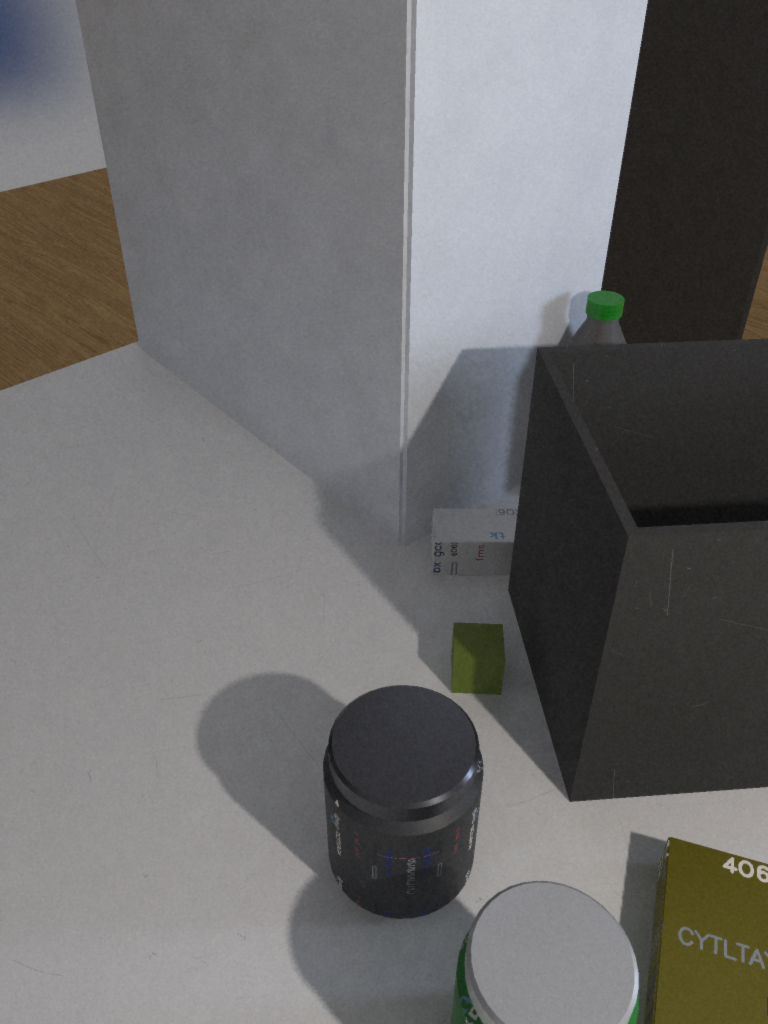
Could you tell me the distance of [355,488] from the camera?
784 mm

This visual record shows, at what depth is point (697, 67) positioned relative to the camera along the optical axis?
220.8 centimetres

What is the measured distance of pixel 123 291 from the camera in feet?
11.318

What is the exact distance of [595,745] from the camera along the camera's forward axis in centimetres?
52.9

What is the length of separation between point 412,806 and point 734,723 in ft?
0.712

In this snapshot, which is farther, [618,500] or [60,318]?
[60,318]

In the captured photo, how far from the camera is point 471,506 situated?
2.630 feet

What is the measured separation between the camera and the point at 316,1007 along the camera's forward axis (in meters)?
0.464

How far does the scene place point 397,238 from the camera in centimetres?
60.3

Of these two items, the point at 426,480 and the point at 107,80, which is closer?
the point at 426,480

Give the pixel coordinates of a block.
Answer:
(477, 658)

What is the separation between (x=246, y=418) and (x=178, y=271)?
16.3 cm

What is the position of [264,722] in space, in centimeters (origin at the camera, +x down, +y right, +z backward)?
(14.7, -8.3, -61.3)

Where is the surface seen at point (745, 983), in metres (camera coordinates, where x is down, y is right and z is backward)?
(0.239, 0.184, -0.446)

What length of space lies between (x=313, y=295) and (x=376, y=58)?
20.3cm

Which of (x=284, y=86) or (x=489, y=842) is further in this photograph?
(x=284, y=86)

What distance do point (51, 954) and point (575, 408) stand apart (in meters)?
0.430

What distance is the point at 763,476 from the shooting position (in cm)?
66.2
